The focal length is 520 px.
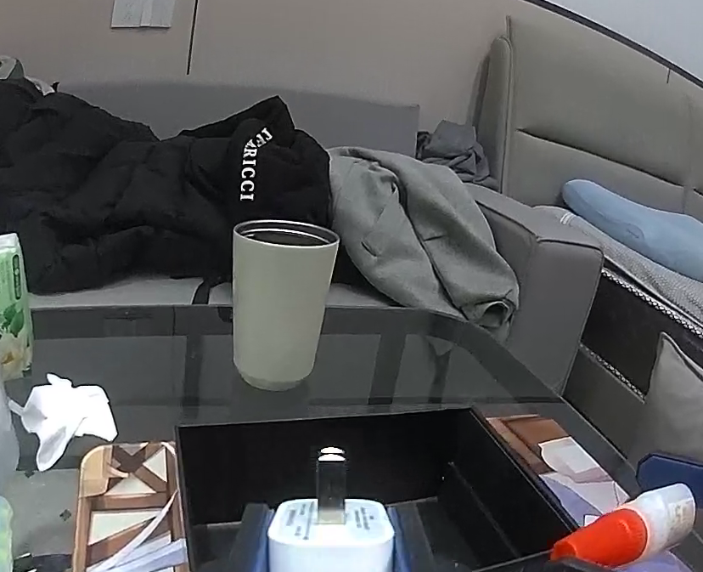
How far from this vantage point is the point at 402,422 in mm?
286

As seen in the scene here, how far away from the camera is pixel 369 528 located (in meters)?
0.100

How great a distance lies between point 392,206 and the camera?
944mm

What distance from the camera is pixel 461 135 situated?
145.1cm

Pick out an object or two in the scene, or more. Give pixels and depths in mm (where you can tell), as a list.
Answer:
- black open box (250, 478): 265 mm
- glass table (405, 363)
- green cup (283, 303): 403 mm
- tissue pack (7, 303): 352 mm

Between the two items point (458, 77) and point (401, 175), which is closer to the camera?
point (401, 175)

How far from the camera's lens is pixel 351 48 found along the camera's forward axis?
55.95 inches

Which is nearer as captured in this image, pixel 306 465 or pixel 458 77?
pixel 306 465

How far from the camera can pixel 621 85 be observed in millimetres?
1551

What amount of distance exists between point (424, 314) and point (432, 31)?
1.154 meters

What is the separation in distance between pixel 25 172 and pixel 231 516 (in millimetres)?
819

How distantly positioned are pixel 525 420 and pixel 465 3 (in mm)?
1440

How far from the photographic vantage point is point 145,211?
811 mm

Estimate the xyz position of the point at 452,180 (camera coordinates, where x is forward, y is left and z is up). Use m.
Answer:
(1.055, -0.208, 0.222)

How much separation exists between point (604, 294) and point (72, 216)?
1.086 metres

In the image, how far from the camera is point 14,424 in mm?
324

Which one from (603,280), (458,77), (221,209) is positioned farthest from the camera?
(458,77)

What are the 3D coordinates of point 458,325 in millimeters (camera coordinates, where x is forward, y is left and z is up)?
(650, -136, -47)
